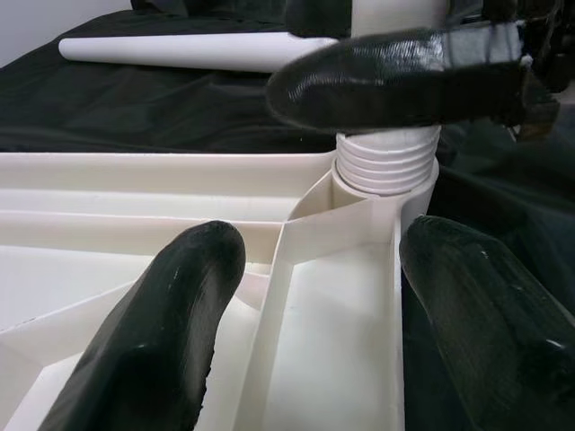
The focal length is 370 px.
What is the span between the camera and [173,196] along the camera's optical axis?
24.7cm

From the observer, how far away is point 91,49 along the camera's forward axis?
439 millimetres

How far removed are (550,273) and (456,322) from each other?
146 mm

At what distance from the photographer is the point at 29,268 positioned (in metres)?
0.216

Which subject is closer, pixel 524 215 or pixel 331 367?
pixel 331 367

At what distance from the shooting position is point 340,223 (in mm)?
180

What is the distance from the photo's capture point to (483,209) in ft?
0.728

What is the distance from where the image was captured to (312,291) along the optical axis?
17.7 centimetres

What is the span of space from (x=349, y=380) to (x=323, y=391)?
0.036 ft

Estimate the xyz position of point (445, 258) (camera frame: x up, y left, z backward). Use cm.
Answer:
(-0.9, -3.3, -7.9)

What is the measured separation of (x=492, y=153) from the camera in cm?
26.1

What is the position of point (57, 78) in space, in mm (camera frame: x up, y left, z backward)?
(165, 284, -432)

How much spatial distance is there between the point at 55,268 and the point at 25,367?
64 mm

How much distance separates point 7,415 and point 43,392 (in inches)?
0.53

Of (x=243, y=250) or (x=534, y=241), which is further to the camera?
(x=534, y=241)

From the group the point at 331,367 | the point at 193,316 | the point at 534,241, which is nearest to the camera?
the point at 193,316

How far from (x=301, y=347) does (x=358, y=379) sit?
0.027 m

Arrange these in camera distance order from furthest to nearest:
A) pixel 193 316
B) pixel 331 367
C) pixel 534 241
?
pixel 534 241
pixel 331 367
pixel 193 316

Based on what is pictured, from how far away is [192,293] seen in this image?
0.225 feet

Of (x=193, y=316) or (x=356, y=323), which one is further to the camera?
(x=356, y=323)

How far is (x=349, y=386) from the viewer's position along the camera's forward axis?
0.468 feet

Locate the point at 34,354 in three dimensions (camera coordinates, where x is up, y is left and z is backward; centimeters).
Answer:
(-6.5, 12.1, -16.8)
